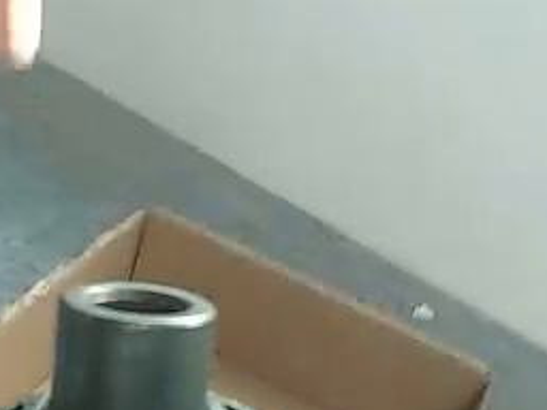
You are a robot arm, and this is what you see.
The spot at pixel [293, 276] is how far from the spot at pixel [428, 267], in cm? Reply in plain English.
Straight-line distance, the spot at pixel [428, 267] to the spot at pixel [293, 276]: 17 centimetres.
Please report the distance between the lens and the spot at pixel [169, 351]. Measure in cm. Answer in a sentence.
The spot at pixel [169, 351] lies at roughly 10 centimetres from the camera.
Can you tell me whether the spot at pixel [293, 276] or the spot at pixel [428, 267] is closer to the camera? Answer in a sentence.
Between the spot at pixel [428, 267] and the spot at pixel [293, 276], the nearer to the camera turns out to be the spot at pixel [293, 276].
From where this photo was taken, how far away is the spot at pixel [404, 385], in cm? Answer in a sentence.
Seen from the camera, the spot at pixel [404, 385] lies at a depth of 37 centimetres.
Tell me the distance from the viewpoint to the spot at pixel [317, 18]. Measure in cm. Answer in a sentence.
From the viewpoint of this photo, the spot at pixel [317, 18] is 52 centimetres away.
